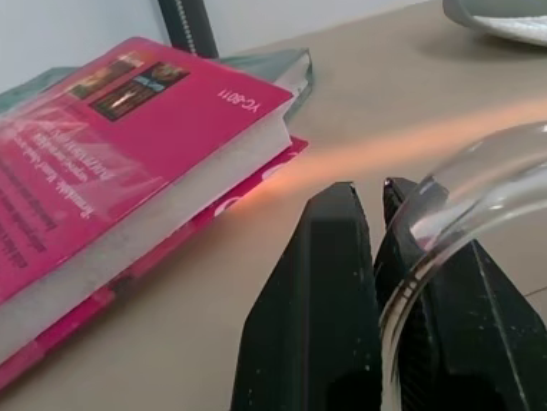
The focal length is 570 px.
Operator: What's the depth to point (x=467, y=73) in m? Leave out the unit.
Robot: 0.372
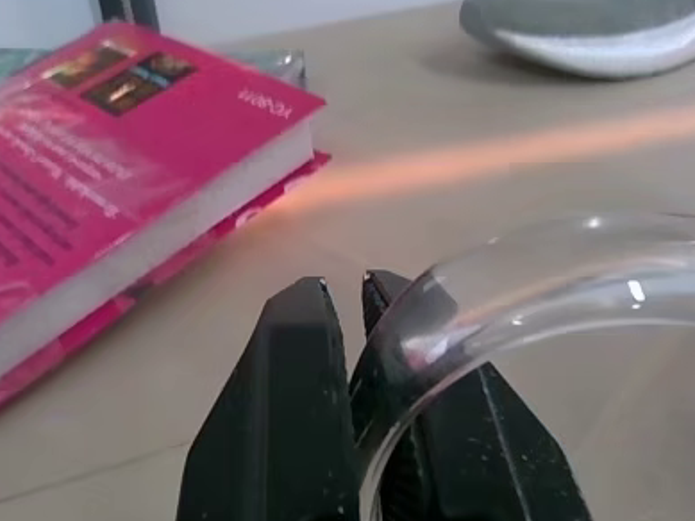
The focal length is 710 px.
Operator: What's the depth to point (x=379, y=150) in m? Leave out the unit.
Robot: 0.381
